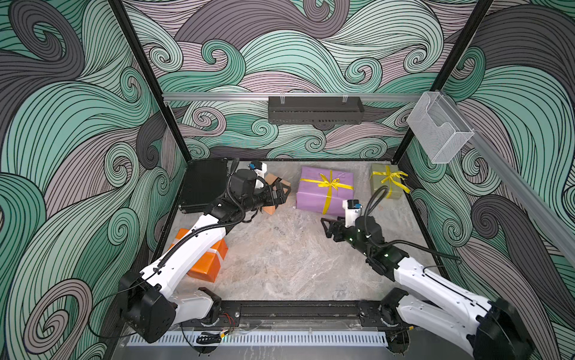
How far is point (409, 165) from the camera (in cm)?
116.0
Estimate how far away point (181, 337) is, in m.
0.710
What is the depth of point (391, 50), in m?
0.848
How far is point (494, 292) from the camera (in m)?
0.700
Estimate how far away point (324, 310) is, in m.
0.767
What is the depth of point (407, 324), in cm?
61.6
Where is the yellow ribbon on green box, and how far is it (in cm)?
(392, 177), 106.2 cm
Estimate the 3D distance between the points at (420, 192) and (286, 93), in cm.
80.5
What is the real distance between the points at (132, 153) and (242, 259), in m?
0.587
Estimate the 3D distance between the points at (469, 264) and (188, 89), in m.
1.317
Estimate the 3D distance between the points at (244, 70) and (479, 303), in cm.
100.5
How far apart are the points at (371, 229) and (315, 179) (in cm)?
42.4
